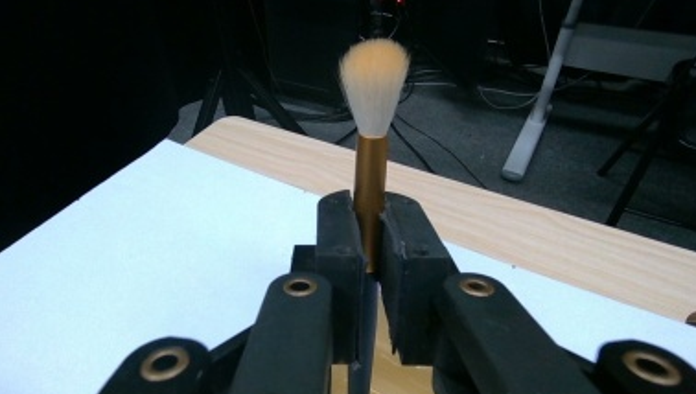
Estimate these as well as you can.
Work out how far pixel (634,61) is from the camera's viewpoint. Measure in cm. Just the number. 130.8
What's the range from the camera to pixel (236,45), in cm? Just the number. 136.1
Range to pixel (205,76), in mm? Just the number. 1531
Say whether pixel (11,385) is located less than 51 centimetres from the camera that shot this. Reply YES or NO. YES
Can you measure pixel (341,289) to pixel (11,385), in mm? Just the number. 315
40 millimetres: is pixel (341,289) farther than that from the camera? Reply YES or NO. YES
